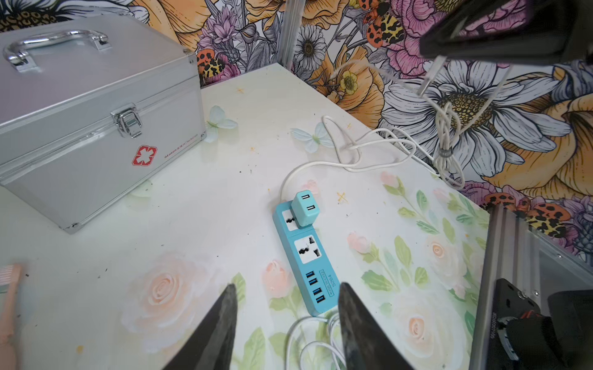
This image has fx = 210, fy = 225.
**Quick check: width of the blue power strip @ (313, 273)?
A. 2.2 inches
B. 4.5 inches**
A.

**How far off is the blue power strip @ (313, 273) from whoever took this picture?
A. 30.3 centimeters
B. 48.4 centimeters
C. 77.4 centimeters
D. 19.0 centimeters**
A.

